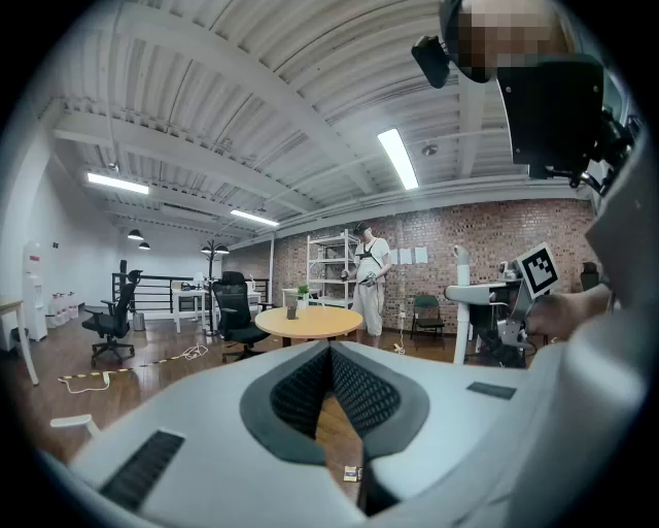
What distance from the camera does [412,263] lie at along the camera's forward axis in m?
3.575

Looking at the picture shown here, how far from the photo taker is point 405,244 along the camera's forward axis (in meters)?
3.696

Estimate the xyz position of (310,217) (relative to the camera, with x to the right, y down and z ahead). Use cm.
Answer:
(-69.8, -141.2, 496.1)

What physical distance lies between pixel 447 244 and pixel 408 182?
1849 millimetres

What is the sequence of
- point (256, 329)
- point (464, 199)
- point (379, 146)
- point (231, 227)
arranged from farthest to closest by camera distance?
point (231, 227) > point (464, 199) > point (379, 146) > point (256, 329)

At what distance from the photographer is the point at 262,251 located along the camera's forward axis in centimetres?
696.3

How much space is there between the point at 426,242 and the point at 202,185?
605.5 centimetres

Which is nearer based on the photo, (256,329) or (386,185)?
(256,329)

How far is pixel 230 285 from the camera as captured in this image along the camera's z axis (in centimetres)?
222.4

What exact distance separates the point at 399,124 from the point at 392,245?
8.890 feet

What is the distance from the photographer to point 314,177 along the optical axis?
116.50 inches

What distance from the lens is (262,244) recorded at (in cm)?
699.6

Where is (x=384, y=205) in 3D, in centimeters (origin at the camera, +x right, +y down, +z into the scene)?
(145.1, -150.0, 403.9)

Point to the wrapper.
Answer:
[352,474]

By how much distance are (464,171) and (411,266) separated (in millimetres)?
2477

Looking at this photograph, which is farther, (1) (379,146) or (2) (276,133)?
(1) (379,146)

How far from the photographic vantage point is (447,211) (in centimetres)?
317.8

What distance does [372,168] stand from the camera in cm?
318.1
